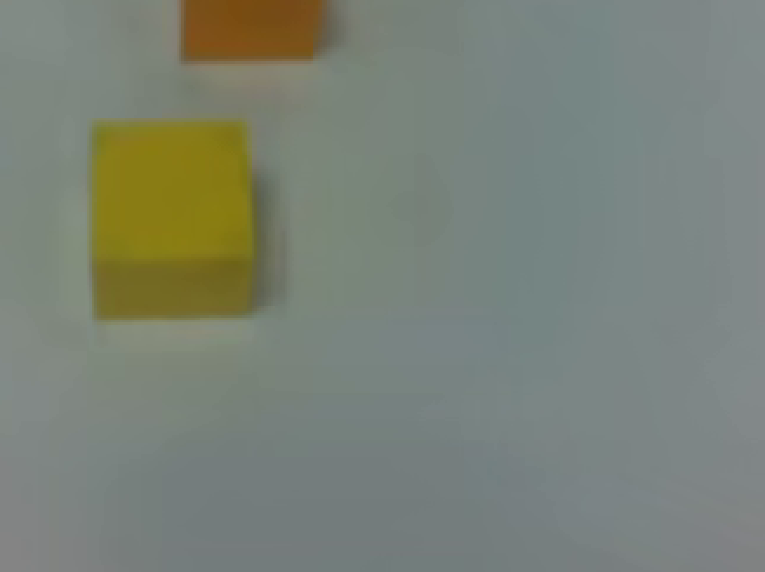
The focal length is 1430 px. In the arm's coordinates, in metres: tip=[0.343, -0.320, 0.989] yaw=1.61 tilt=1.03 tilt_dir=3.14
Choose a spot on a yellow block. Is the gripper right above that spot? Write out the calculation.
Yellow block: at (175, 220)
Where the gripper would land: below the image
Offset right in the image ≈ -0.017 m
Offset up in the image ≈ 0.144 m
Image right, in the arm's axes = (cos(yaw), sin(yaw)) = (cos(1.61), sin(1.61)) = (-0.039, 0.999)
Image up, in the arm's axes = (-sin(yaw), cos(yaw)) = (-0.999, -0.039)
Move = offset right · image right + offset up · image up = -0.017 · (-0.039, 0.999) + 0.144 · (-0.999, -0.039) = (-0.143, -0.023) m
Goal = tip + move = (0.343, -0.320) + (-0.143, -0.023) = (0.200, -0.343) m
Length of the move = √((-0.143)² + (-0.023)²) = 0.145 m
Lined up (within 0.02 m)? 0.145 ≥ 0.02, so no
